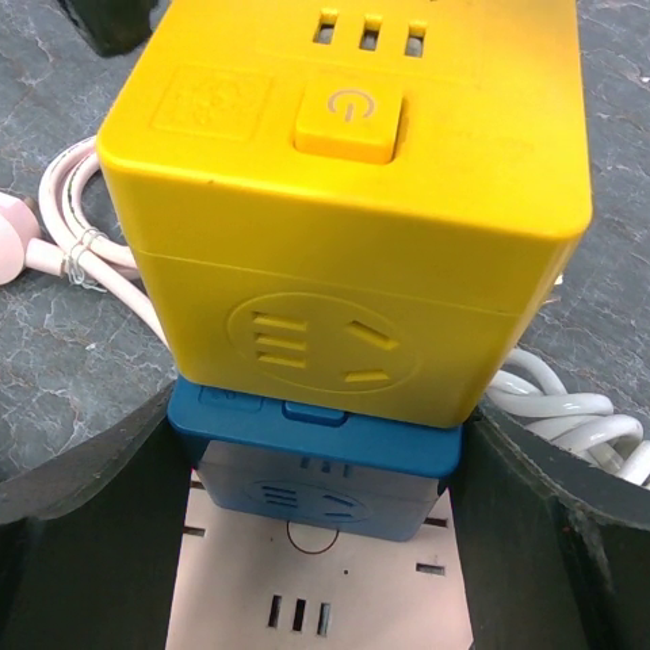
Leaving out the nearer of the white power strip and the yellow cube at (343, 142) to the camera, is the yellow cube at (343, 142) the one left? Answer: No.
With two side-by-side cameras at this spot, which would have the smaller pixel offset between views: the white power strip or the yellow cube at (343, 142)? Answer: The white power strip.
